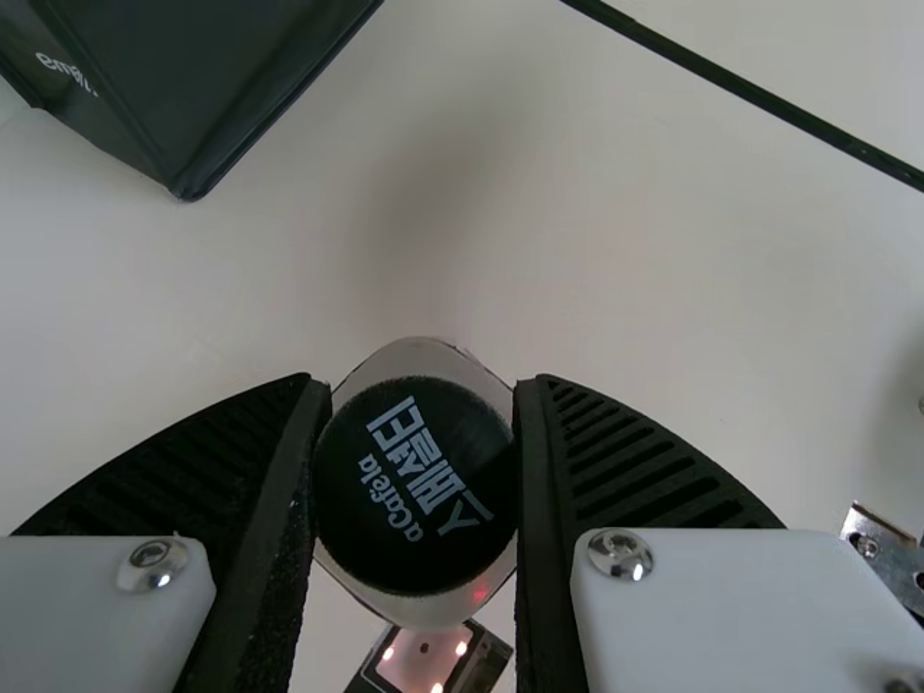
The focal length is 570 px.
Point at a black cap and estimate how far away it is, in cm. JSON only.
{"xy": [415, 468], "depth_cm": 10.2}
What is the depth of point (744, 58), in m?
0.404
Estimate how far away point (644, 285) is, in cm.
34.6
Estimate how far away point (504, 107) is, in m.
0.379
